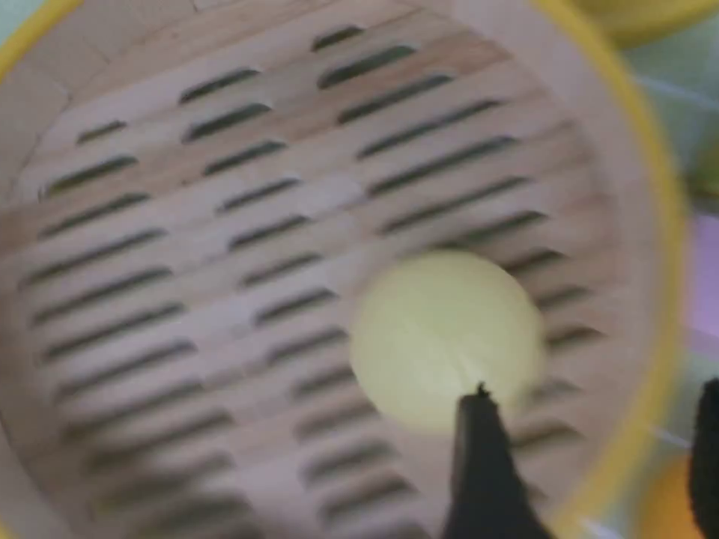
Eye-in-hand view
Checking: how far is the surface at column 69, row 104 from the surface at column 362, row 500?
16.5cm.
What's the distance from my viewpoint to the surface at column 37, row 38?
20.0cm.
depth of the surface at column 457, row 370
19.1cm.
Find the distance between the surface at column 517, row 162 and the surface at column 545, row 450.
9.1cm.
